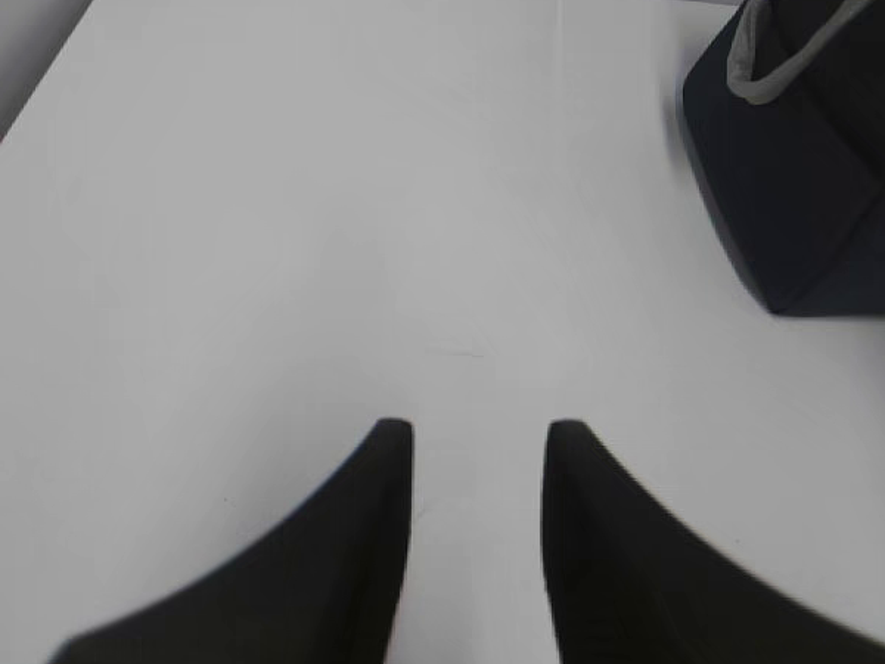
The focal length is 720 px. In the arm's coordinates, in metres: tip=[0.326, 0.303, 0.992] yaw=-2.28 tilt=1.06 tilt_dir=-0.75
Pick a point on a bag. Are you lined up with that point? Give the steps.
Bag: at (811, 102)
Where the gripper would land, going straight down: below the picture
Error right in the picture: about 0.207 m
Error up in the picture: about 0.320 m
Picture right, in the arm's axes = (cos(yaw), sin(yaw)) = (cos(-2.28), sin(-2.28)) = (-0.651, -0.759)
Picture up, in the arm's axes = (-sin(yaw), cos(yaw)) = (0.759, -0.651)
Move = error right * picture right + error up * picture up = 0.207 * (-0.651, -0.759) + 0.320 * (0.759, -0.651) = (0.108, -0.365) m
New position = tip + move = (0.326, 0.303) + (0.108, -0.365) = (0.434, -0.062) m
Distance to move = sqrt(0.108^2 + (-0.365)^2) = 0.381 m
Lined up (within 0.02 m)? 0.381 >= 0.02, so no
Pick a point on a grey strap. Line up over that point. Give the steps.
Grey strap: at (758, 92)
Where the gripper would land, going straight down: below the picture
Error right in the picture: about 0.190 m
Error up in the picture: about 0.357 m
Picture right, in the arm's axes = (cos(yaw), sin(yaw)) = (cos(-2.28), sin(-2.28)) = (-0.651, -0.759)
Picture up, in the arm's axes = (-sin(yaw), cos(yaw)) = (0.759, -0.651)
Move = error right * picture right + error up * picture up = 0.190 * (-0.651, -0.759) + 0.357 * (0.759, -0.651) = (0.147, -0.377) m
New position = tip + move = (0.326, 0.303) + (0.147, -0.377) = (0.473, -0.074) m
Distance to move = sqrt(0.147^2 + (-0.377)^2) = 0.405 m
Already lined up (within 0.02 m)? 0.405 >= 0.02, so no
